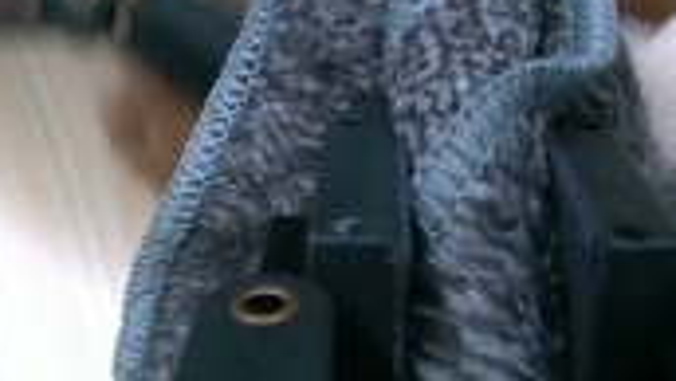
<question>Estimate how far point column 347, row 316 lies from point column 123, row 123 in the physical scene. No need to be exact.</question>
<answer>20 cm</answer>
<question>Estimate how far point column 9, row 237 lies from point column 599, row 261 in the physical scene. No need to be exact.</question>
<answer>21 cm</answer>
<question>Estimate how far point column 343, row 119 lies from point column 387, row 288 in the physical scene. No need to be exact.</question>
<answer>3 cm</answer>
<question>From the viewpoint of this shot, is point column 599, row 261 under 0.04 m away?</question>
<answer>No</answer>
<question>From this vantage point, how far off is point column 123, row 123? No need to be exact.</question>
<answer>26 cm</answer>
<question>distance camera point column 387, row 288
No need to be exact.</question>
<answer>7 cm</answer>
